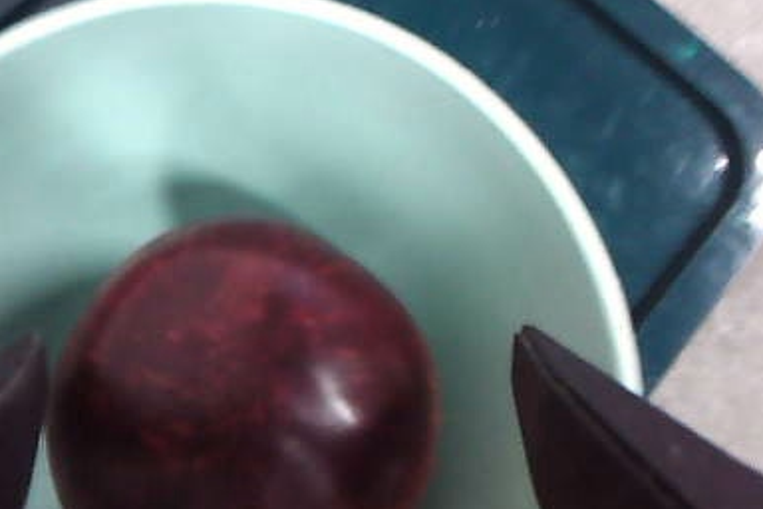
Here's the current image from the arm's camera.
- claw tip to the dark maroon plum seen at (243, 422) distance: 1.1 cm
